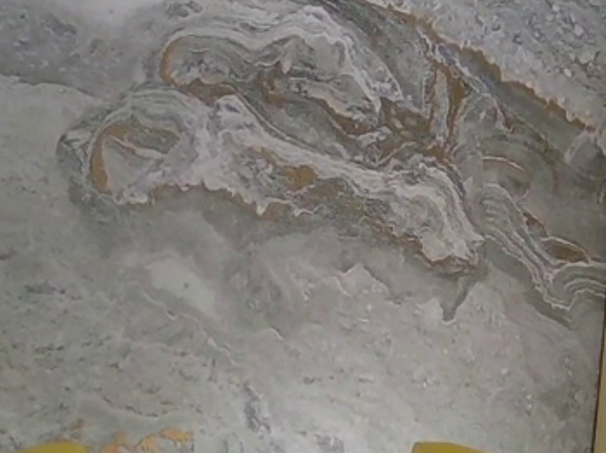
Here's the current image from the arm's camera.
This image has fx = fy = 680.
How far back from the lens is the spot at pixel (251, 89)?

I'd estimate 15.1 cm.

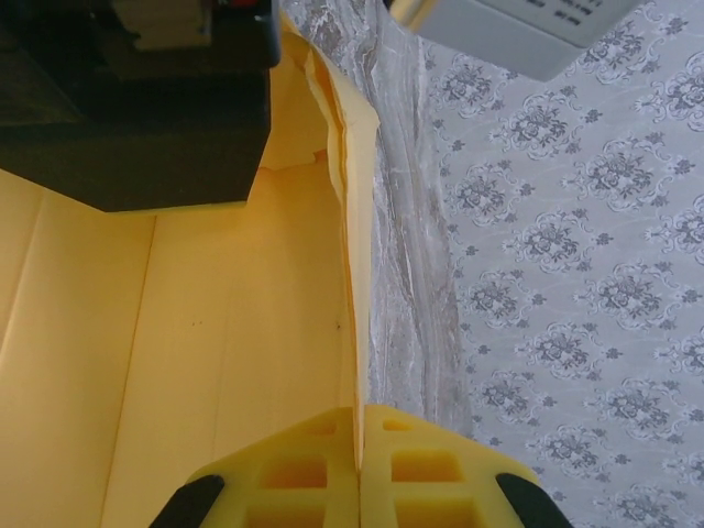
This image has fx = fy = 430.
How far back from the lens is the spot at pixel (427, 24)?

I'd estimate 7.2 cm.

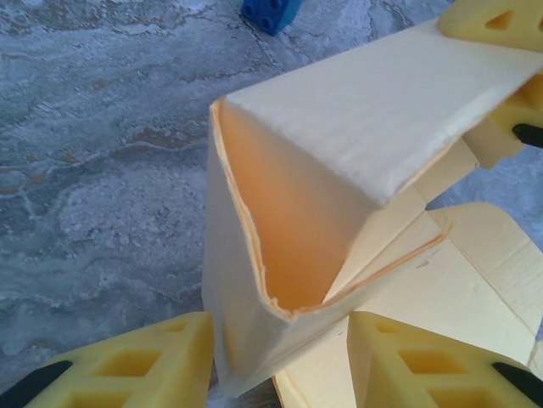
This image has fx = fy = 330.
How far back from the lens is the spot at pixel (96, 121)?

I'd estimate 16.4 cm.

